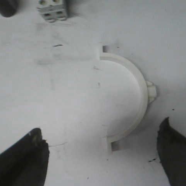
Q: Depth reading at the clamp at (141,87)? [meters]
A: 0.270 metres
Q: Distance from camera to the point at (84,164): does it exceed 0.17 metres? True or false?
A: True
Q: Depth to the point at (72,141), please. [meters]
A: 0.273 metres
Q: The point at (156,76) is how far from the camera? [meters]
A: 0.276 metres
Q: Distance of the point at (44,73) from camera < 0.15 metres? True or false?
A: False
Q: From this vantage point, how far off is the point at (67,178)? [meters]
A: 0.268 metres
